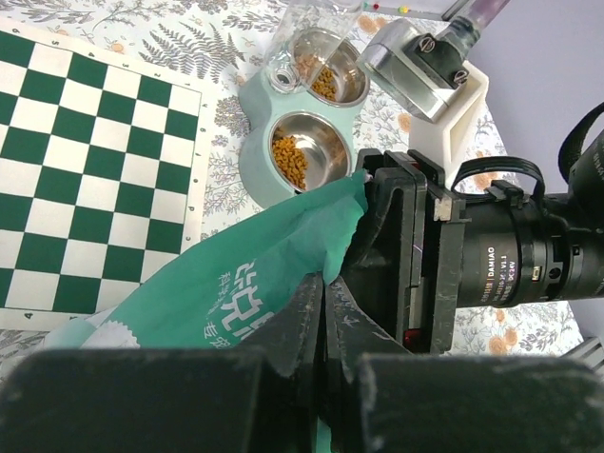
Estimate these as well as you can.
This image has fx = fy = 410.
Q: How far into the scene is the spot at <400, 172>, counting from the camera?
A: It's about 16.7 cm away.
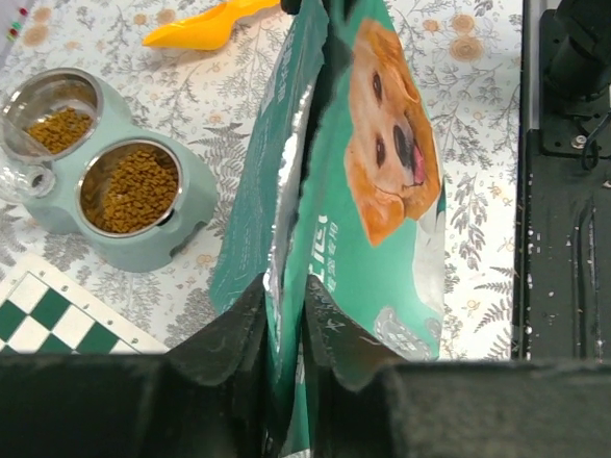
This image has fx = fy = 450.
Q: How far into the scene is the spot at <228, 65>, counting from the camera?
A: It's about 58.6 cm away.
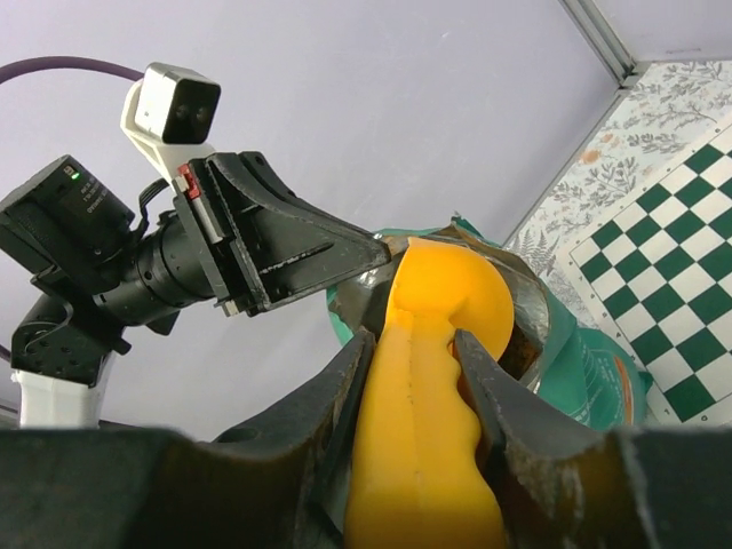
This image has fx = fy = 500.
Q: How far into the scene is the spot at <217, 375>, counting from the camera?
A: It's about 84.7 cm away.
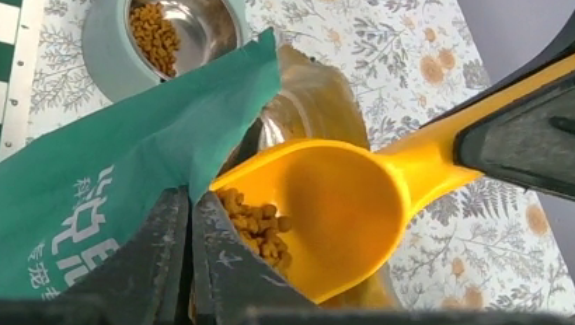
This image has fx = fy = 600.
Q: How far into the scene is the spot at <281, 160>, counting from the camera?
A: It's about 21.8 cm away.
